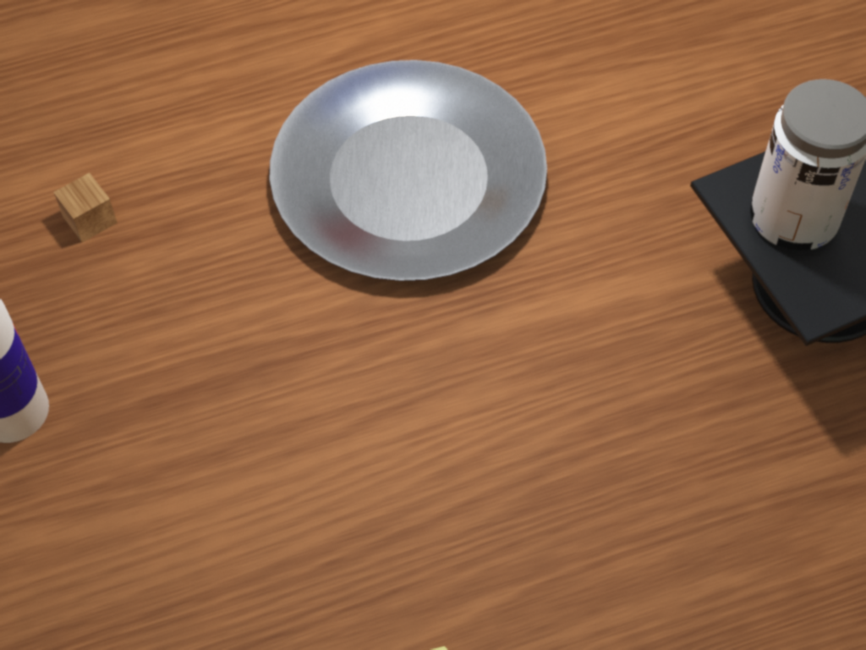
measured depth of the cube at pixel (85, 207): 4 feet
distance from the cube at pixel (85, 207) to the spot at (753, 505): 2 feet
farther of the plate at pixel (408, 169) and the jar at pixel (810, 165): The plate
